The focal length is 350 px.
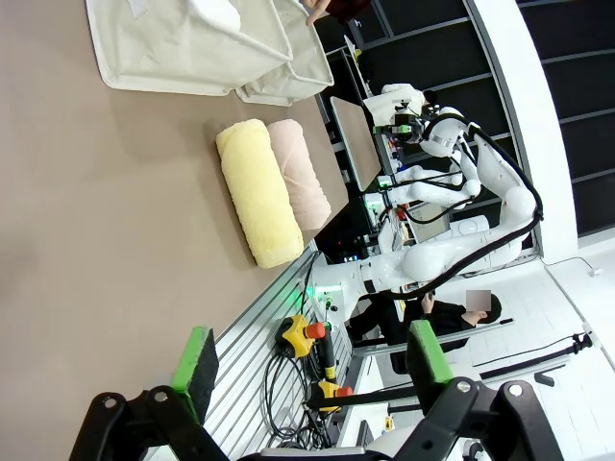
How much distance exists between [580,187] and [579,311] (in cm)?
202.6

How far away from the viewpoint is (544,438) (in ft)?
0.217

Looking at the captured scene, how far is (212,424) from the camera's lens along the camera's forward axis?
1.689 ft

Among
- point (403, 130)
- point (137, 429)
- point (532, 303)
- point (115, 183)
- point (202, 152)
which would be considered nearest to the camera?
point (137, 429)

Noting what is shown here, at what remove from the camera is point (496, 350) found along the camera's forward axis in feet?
10.289

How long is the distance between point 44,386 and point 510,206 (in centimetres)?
99.5

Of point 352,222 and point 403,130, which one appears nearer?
point 403,130

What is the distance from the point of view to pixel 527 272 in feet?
14.126

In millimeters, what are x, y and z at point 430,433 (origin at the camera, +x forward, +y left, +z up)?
(77, -32, -51)

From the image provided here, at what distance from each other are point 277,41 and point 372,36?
4456mm

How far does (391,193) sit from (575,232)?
3.990m

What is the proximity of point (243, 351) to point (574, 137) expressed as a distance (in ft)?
17.170

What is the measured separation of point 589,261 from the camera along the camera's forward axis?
380.5 centimetres

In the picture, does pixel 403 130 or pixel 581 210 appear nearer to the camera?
pixel 403 130

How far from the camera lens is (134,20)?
0.921 feet

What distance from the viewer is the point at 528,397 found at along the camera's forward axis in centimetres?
8.2

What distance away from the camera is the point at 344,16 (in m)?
2.597

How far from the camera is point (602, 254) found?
12.409ft

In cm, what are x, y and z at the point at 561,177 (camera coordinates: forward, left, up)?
(391.5, -356.7, 82.3)

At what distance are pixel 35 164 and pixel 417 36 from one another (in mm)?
4911

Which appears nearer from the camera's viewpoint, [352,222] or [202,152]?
[202,152]

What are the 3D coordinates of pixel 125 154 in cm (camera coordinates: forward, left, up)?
(32.8, 19.2, 8.7)

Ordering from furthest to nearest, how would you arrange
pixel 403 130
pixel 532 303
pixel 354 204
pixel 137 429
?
pixel 532 303
pixel 354 204
pixel 403 130
pixel 137 429
